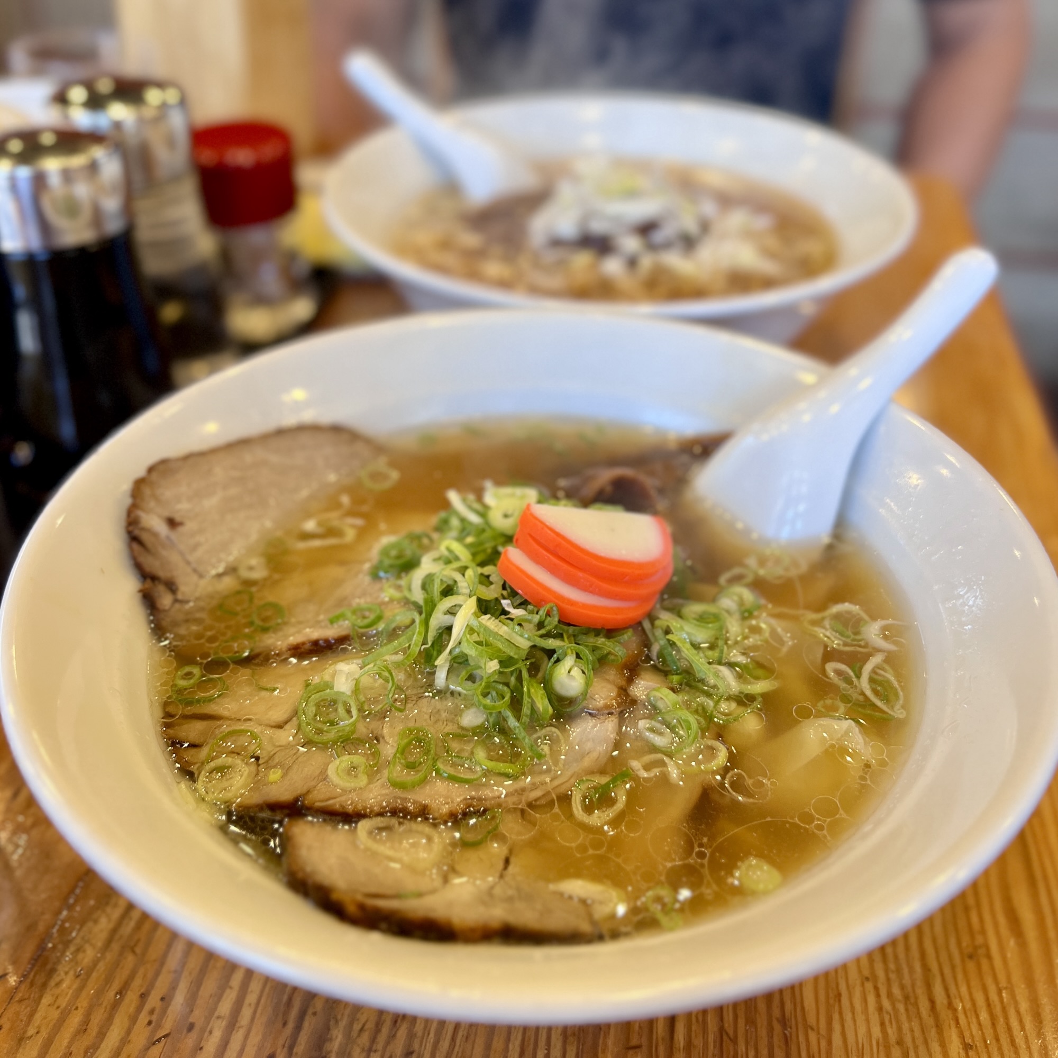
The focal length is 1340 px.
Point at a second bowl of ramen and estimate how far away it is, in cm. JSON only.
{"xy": [634, 213], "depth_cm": 46.6}
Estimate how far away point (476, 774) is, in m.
0.291
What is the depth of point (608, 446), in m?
0.380
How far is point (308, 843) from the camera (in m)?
0.274
